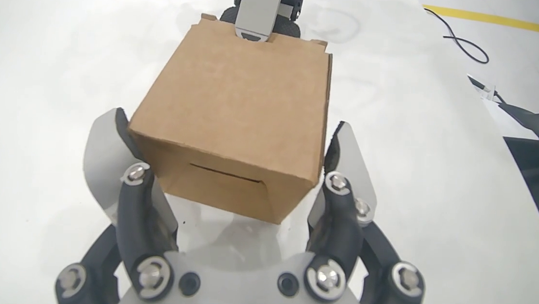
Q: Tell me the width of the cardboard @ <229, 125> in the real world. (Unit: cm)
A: 7.9 centimeters
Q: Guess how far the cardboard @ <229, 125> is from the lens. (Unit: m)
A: 0.096 meters
